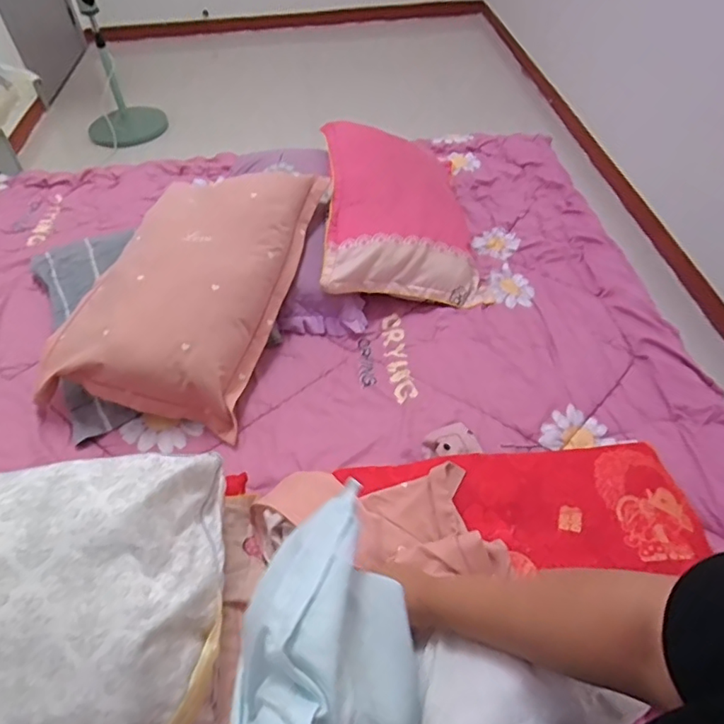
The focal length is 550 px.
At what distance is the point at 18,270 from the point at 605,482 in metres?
1.418

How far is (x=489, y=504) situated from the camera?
0.853 metres

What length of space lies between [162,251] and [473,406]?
68.6 cm

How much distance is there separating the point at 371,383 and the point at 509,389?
0.269m

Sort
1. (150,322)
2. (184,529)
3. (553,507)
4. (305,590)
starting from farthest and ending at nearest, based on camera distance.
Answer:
(150,322) > (553,507) > (184,529) > (305,590)

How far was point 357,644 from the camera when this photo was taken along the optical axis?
0.430 m

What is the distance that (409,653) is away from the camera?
0.458 meters

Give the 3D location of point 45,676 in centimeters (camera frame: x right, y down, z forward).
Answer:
(-33.1, 32.9, 57.3)

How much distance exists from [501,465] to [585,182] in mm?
1752

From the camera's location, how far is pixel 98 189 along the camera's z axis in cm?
161.5

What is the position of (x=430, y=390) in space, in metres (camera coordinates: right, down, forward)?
(0.136, 0.057, 1.082)

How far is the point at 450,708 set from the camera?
1.447ft

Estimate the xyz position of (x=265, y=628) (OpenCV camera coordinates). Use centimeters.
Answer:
(-7.1, 19.8, 40.6)

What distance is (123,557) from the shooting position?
657 mm

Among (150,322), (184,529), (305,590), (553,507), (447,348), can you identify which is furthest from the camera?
(447,348)

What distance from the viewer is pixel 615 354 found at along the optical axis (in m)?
1.092

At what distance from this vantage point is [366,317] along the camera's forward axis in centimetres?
122.4

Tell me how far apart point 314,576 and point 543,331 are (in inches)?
34.18

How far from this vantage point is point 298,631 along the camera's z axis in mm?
390

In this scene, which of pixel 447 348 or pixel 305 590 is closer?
pixel 305 590

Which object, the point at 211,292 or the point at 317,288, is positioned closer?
the point at 211,292

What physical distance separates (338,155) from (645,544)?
3.503 feet

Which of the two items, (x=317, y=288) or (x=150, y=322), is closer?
(x=150, y=322)
